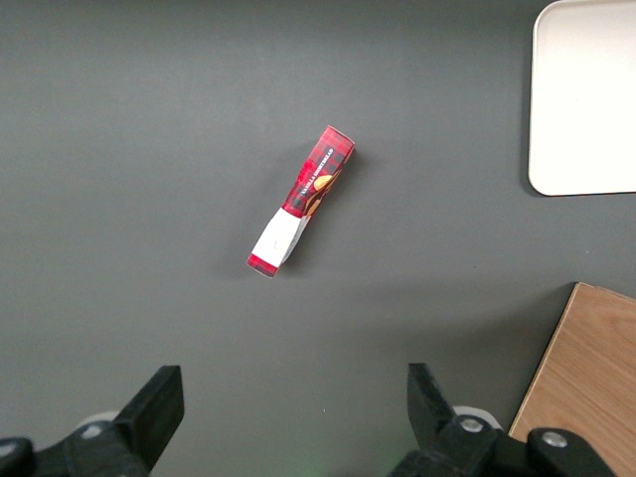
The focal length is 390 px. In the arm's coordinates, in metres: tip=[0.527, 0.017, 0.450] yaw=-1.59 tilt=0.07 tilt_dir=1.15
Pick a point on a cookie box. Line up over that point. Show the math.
Cookie box: pixel (304, 198)
Going straight down, the gripper lands at: (329, 237)
Error right in the picture ≈ -0.027 m
Error up in the picture ≈ 0.063 m
Picture right, in the arm's axes = (cos(yaw), sin(yaw)) = (cos(-1.59), sin(-1.59)) = (-0.019, -1.000)
Picture up, in the arm's axes = (-sin(yaw), cos(yaw)) = (1.000, -0.019)
Move = error right × picture right + error up × picture up = -0.027 × (-0.019, -1.000) + 0.063 × (1.000, -0.019) = (0.064, 0.026) m
Target = tip + move = (0.527, 0.017) + (0.064, 0.026) = (0.591, 0.043) m
Length of the move = √(0.064² + 0.026²) = 0.069 m
Already lined up (within 0.02 m)? 0.069 ≥ 0.02, so no
